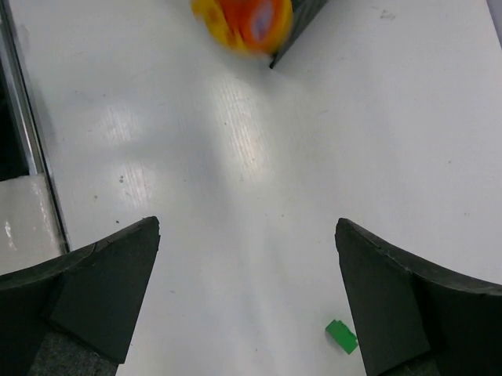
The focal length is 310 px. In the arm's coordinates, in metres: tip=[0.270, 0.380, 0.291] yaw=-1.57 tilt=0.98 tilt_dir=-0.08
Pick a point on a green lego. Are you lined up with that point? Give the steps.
Green lego: at (341, 336)
Going straight down, the gripper lands at: (231, 219)
Offset right in the picture ≈ 0.143 m
Offset up in the picture ≈ -0.150 m
Picture right, in the arm's axes = (cos(yaw), sin(yaw)) = (cos(-1.57), sin(-1.57)) = (0.001, -1.000)
Picture up, in the arm's axes = (-sin(yaw), cos(yaw)) = (1.000, 0.001)
Move = offset right * picture right + offset up * picture up = 0.143 * (0.001, -1.000) + (-0.150) * (1.000, 0.001) = (-0.150, -0.143) m
Target = tip + move = (0.270, 0.380) + (-0.150, -0.143) = (0.120, 0.237) m
Distance to move = sqrt((-0.150)^2 + (-0.143)^2) = 0.207 m
Lined up (within 0.02 m)? 0.207 >= 0.02, so no
